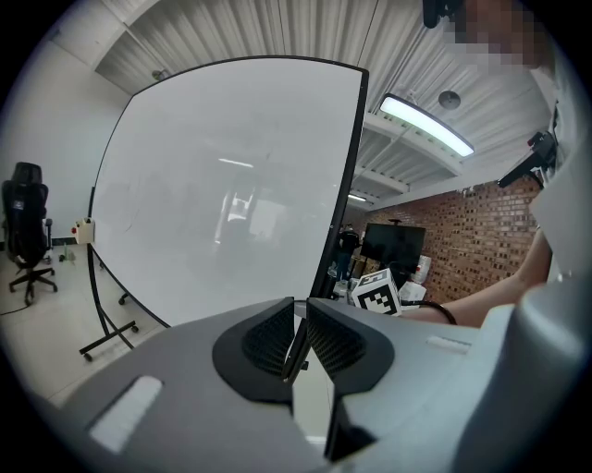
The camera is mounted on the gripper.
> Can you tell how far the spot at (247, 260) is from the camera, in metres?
I'd say 0.255 m.
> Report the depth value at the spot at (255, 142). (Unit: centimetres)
Maybe 24.7 cm.
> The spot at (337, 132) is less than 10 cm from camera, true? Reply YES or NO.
NO
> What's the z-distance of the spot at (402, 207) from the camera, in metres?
The depth is 2.833 m.
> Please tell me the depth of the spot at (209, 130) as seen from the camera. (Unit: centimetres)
It's roughly 24.8 cm from the lens.
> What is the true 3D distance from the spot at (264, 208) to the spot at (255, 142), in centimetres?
It comes to 13.8 cm.
